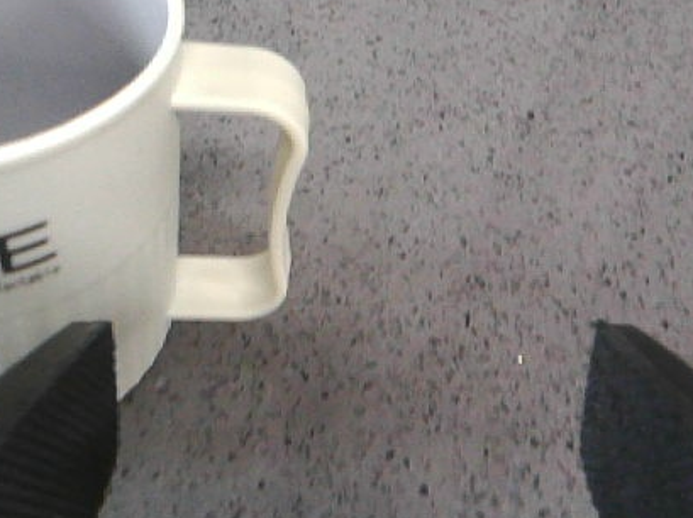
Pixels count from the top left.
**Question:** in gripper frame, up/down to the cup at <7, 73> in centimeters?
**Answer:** About 2.4 centimeters up.

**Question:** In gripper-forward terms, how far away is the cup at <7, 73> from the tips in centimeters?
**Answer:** About 10.2 centimeters, forward only.

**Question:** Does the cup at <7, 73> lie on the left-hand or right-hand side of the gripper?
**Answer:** It's left for the cup at <7, 73>.

